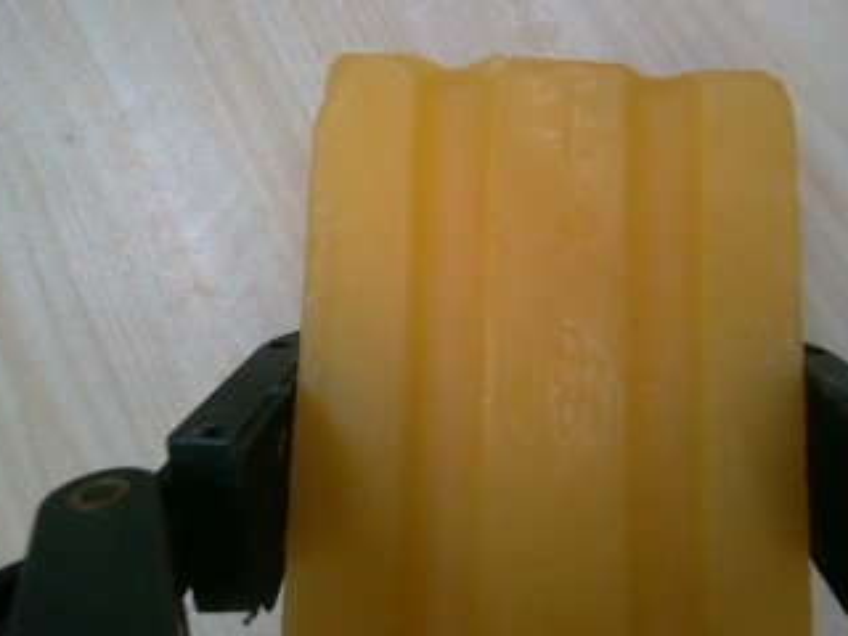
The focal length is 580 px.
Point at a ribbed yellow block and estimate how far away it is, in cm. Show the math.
Pixel: (547, 457)
Endpoints: (303, 345), (798, 345)
Apparent size = 798 - 303 = 495 px
Physical size: about 6.7 cm
Distance = focal length * physical size / apparent size = 580 * 6.7 / 495 = 7.9 cm
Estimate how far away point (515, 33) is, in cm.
11.6
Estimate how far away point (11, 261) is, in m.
0.111
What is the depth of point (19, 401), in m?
0.108
